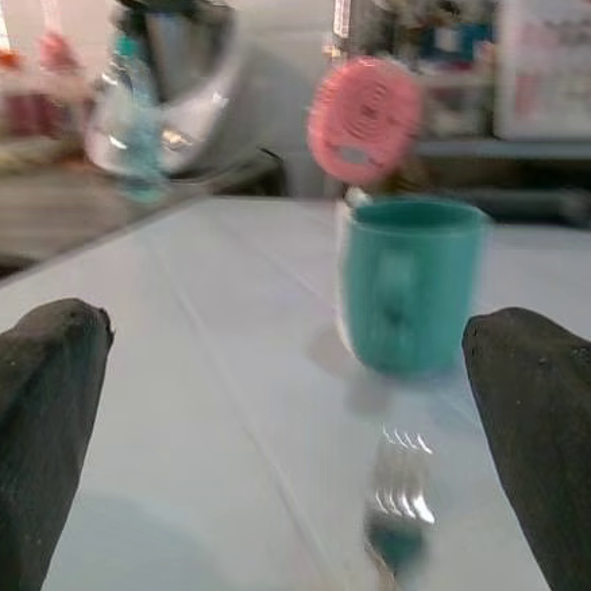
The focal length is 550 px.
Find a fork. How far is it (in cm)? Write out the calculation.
Location: (398, 516)
Opposite edges: (364, 519), (425, 530)
Size in pixels = √((425 - 364)² + (530 - 519)²) = 62 px
Actual size ≈ 2.5 cm
Distance = focal length × actual size / size in pixels = 550 × 2.5 / 62 = 22.2 cm
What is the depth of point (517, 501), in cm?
8.3
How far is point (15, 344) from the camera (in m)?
0.076
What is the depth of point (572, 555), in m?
0.070
